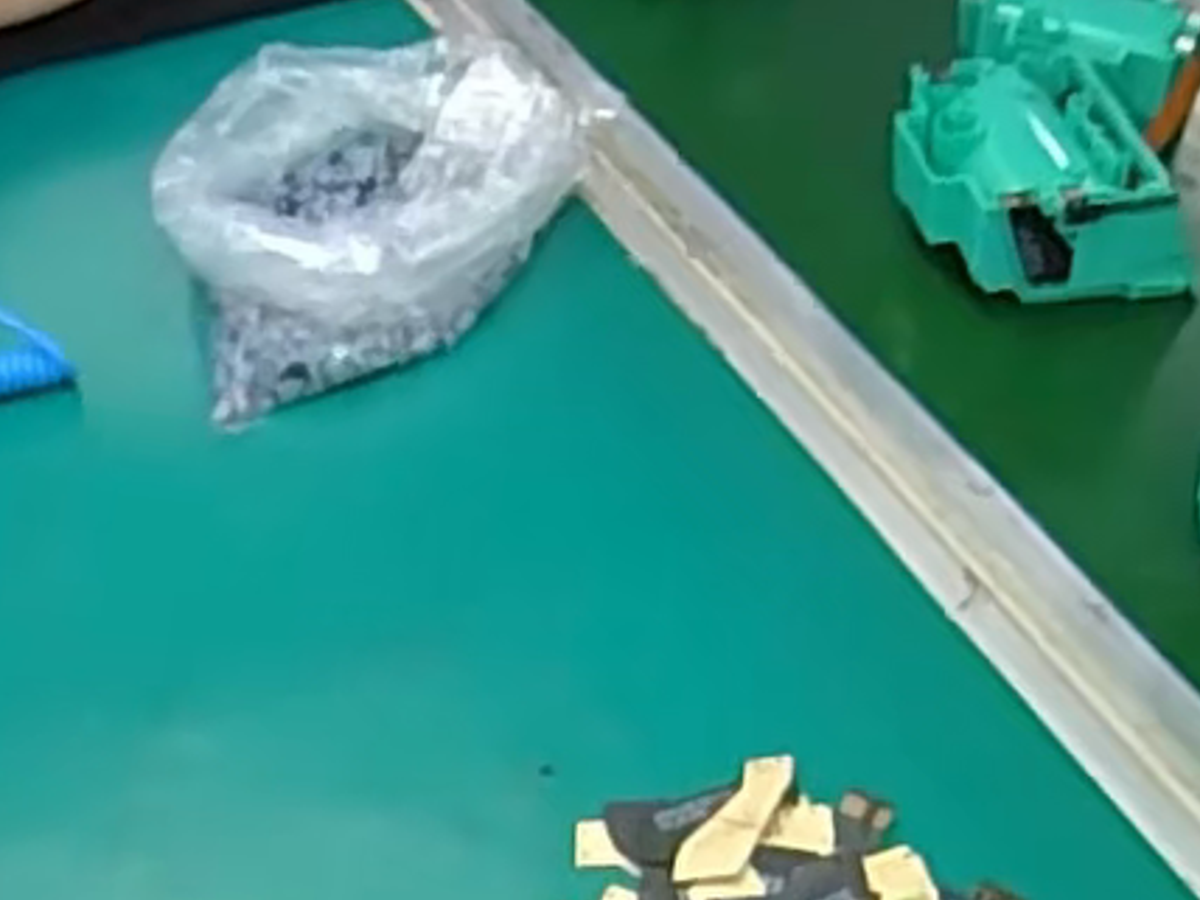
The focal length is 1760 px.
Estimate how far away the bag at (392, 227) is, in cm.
50.5
